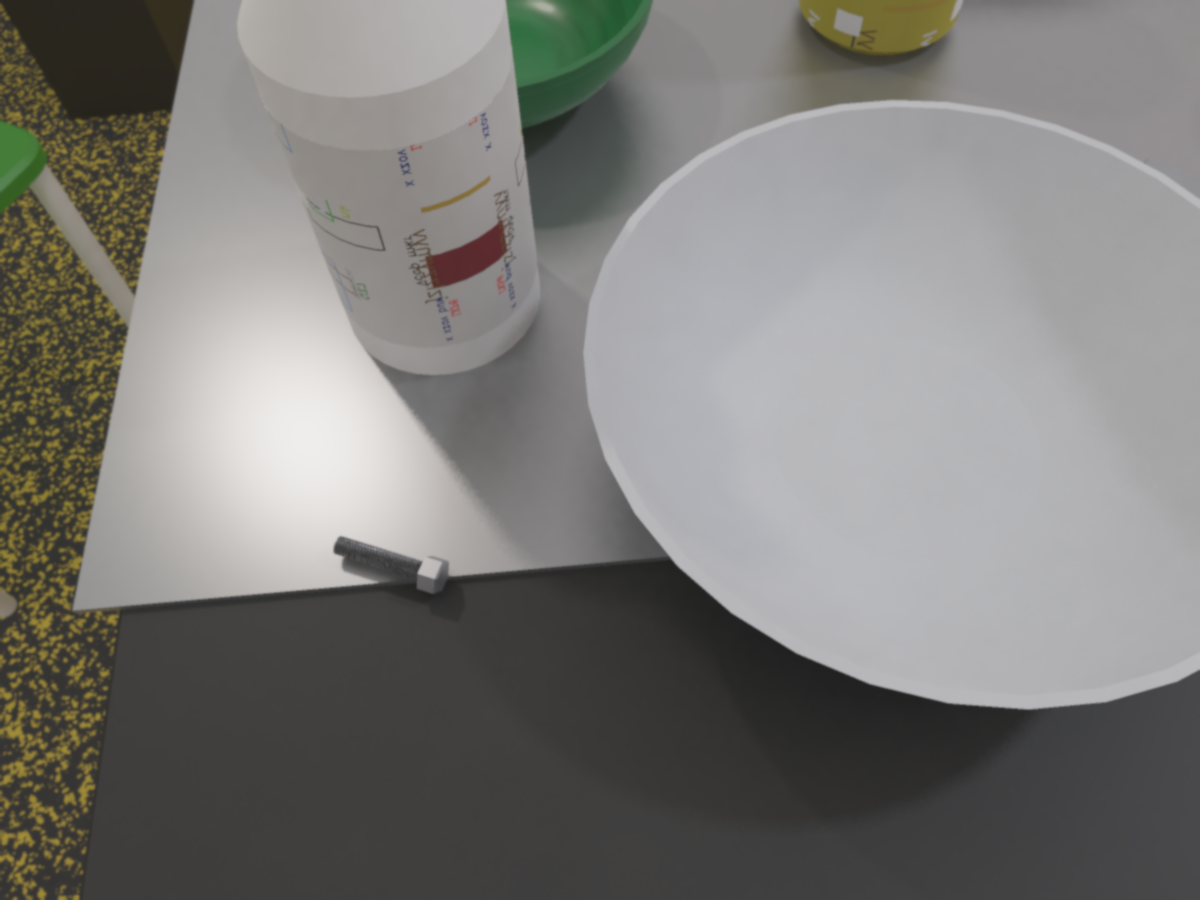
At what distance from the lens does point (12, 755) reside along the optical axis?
120.2cm

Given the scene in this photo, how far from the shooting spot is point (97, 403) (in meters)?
1.47

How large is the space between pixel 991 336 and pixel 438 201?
182 mm

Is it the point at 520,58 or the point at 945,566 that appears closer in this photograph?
the point at 945,566

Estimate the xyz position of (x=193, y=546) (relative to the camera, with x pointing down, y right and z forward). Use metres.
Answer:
(0.029, -0.122, 0.298)

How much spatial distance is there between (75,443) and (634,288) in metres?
1.37

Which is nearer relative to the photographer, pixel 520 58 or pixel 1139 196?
pixel 1139 196

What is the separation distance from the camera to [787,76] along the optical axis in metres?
0.40

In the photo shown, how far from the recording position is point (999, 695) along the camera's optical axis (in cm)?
21.6

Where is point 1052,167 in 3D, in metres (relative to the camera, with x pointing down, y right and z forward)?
(-0.088, 0.141, 0.310)

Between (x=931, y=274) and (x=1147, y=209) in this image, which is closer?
(x=1147, y=209)

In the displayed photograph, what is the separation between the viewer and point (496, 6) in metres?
0.24

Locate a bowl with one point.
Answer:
[919,398]

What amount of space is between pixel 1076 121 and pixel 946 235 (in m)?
0.10

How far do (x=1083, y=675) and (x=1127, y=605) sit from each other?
0.121ft

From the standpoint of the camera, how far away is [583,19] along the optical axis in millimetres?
406

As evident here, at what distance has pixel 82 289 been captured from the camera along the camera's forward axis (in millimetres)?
1580

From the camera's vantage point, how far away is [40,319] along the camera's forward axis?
155.1cm
